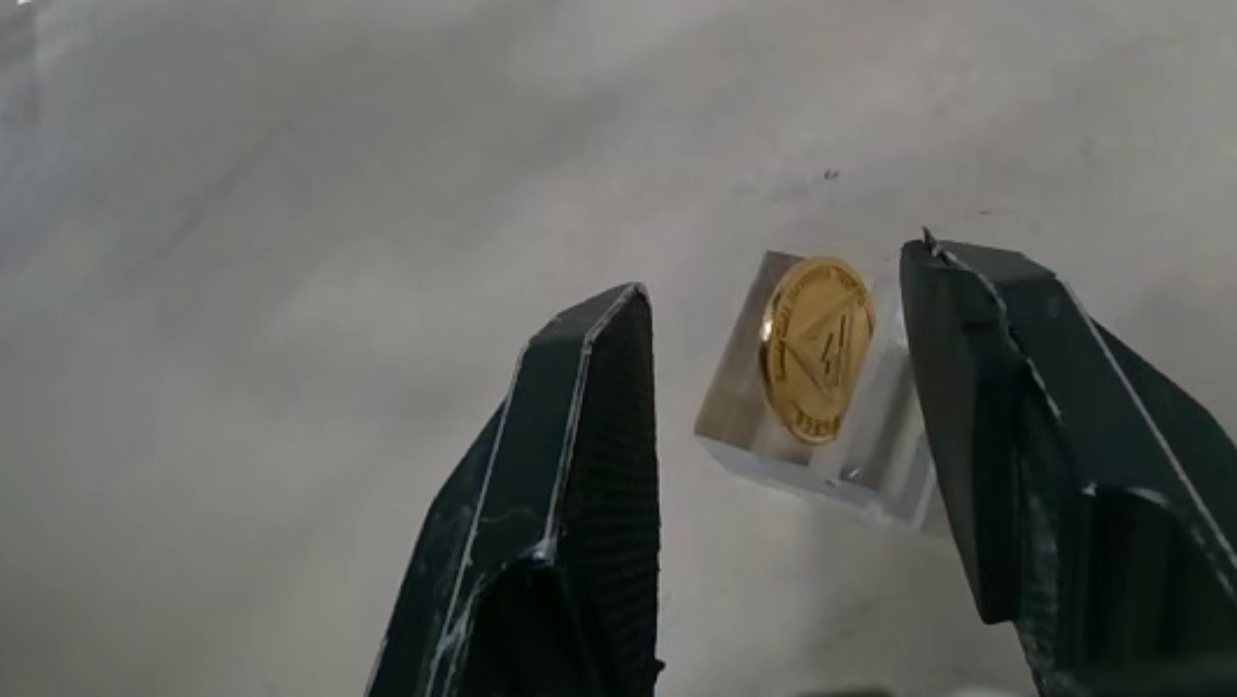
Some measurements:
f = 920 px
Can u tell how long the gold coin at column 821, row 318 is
Roughly 20 millimetres.

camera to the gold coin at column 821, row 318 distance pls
Roughly 110 millimetres.

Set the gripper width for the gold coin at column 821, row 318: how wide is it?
Roughly 13 millimetres.

